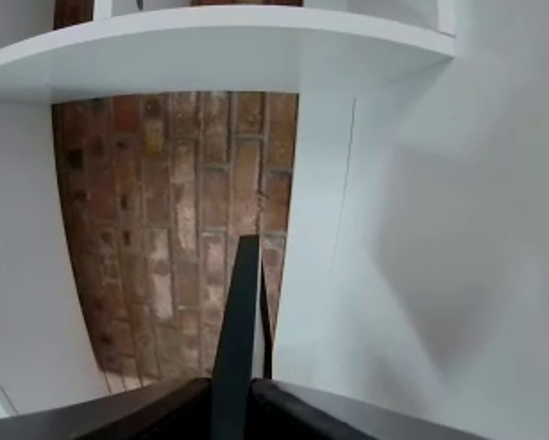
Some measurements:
From where this photo was taken, how far away is the brick wall at pixel 167,228? I need it in inches. Answer in a sentence.

The camera is 19.6 in from the brick wall at pixel 167,228.

what is distance of pixel 235,25 to the camera
I need it in inches. Tell me briefly.

About 6.0 in from the camera.

What's the range from the camera to pixel 279,113? I need it in inches. Tell me briefly.

Close to 18.0 in.

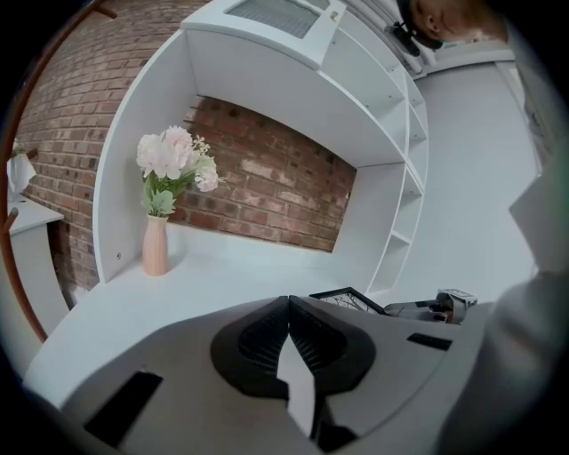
From where this photo was taken, how far away is pixel 192,219? I need it in inches. Answer in a sentence.

The camera is 16.4 in from pixel 192,219.

what is distance of the white counter at pixel 222,275 to the camera
I need it in inches. Tell me briefly.

About 12.6 in from the camera.

What's the range from the camera to pixel 230,126? I need it in inches. Tell me briefly.

Close to 15.3 in.

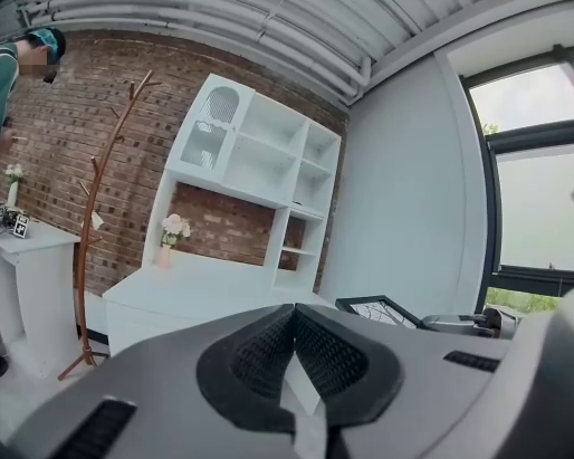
From where this photo was taken, how far away is the desk at pixel 173,295? I need it in inches. Answer in a sentence.

The camera is 22.4 in from the desk at pixel 173,295.

what is distance of pixel 260,292 to the camera
I need it in inches. Tell me briefly.

About 34.8 in from the camera.

What's the range from the camera to pixel 412,91? I need it in inches. Tell me briefly.

Close to 35.6 in.

